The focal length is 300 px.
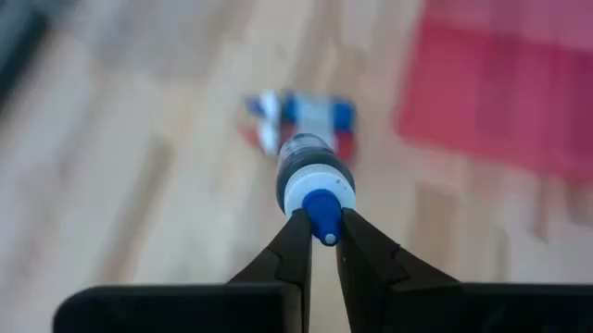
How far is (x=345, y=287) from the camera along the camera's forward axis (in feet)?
0.303

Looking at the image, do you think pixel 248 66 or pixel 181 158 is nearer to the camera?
pixel 181 158

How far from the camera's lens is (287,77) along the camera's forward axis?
36.2 centimetres

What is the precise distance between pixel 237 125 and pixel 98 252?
0.199 m

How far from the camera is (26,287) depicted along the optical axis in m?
0.301

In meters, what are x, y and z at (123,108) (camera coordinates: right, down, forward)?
(-0.208, -0.073, 0.355)

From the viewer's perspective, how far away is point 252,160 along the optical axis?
1.095 ft

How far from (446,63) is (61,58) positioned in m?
0.480

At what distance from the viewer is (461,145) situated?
0.333 m

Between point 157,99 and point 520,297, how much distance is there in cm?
38.9

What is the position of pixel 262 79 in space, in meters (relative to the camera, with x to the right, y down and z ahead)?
(-0.043, -0.109, 0.362)

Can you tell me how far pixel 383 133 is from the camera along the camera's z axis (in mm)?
339

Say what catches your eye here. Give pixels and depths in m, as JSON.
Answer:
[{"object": "blue cap", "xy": [323, 214], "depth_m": 0.103}]

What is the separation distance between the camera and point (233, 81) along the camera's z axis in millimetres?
362

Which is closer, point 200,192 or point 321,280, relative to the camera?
point 321,280

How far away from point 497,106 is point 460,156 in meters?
0.080

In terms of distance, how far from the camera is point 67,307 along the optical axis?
3.5cm

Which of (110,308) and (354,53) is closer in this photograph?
(110,308)
